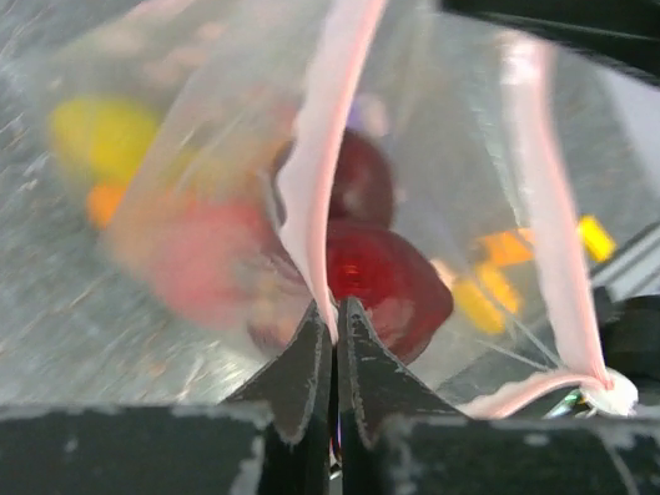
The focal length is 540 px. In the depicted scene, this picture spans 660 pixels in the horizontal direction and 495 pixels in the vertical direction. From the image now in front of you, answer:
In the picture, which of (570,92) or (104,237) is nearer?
(104,237)

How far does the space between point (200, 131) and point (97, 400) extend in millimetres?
206

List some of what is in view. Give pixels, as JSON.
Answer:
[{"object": "pink zipper", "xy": [337, 129]}]

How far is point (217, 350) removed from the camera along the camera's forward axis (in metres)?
0.406

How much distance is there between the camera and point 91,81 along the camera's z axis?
1.299 ft

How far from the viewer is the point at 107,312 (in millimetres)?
377

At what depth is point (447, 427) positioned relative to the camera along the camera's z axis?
33mm

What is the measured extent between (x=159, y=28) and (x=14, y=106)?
12.4 cm

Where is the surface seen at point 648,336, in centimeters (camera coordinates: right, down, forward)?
(26.2, 7.3, 43.5)

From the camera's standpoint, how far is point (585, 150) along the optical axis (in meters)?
0.630

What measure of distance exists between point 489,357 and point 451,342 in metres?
0.046

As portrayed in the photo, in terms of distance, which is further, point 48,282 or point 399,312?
point 48,282

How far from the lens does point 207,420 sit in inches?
1.31

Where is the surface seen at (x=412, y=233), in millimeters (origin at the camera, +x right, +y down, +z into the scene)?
(77, -13, 500)

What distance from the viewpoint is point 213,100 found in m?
0.425

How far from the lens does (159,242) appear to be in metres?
0.395

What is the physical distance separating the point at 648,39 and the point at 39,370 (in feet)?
1.226

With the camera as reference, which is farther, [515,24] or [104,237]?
[104,237]
